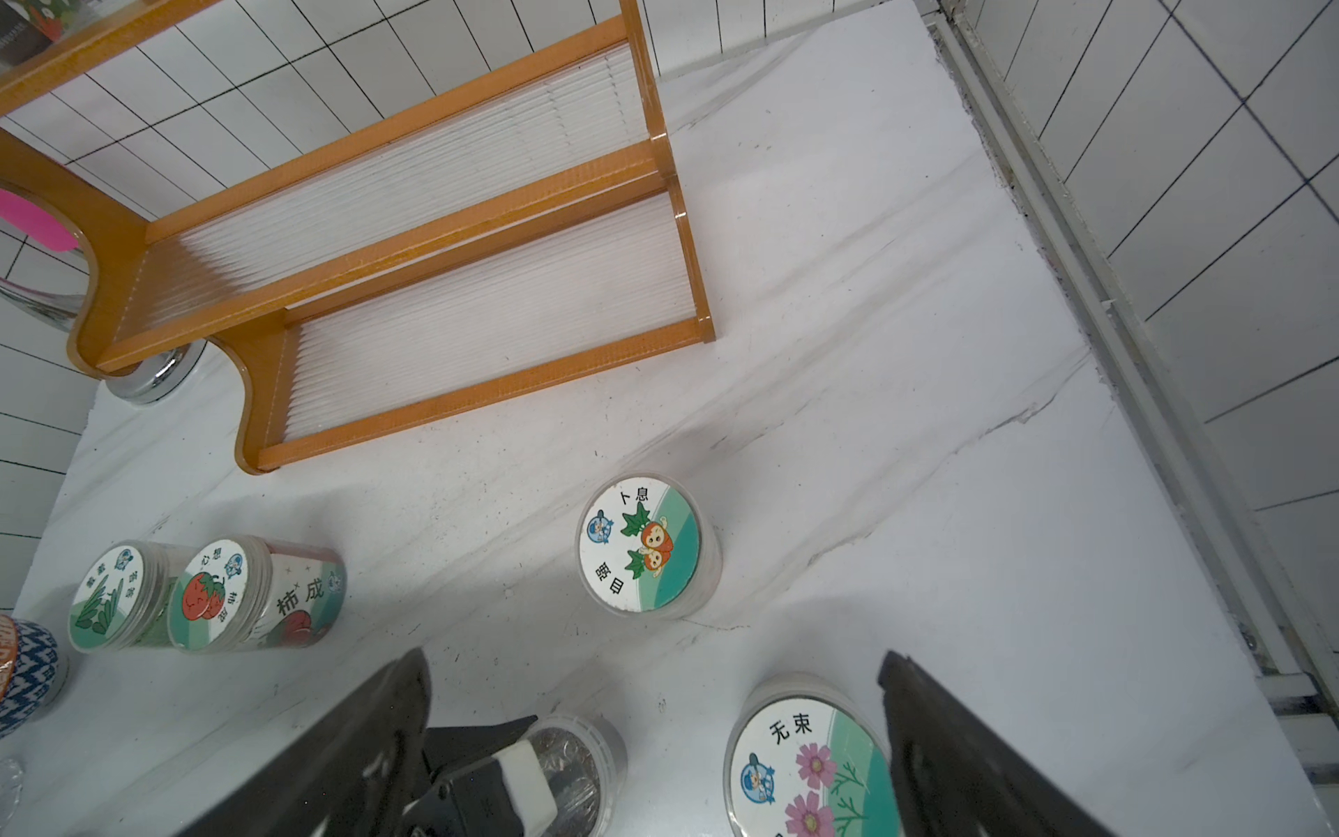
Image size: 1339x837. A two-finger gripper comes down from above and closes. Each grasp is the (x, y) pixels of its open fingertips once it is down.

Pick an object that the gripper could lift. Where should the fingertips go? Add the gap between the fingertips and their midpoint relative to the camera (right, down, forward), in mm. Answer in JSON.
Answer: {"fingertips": [[229, 658], [266, 534]], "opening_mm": 90, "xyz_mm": [-330, 135, 385]}

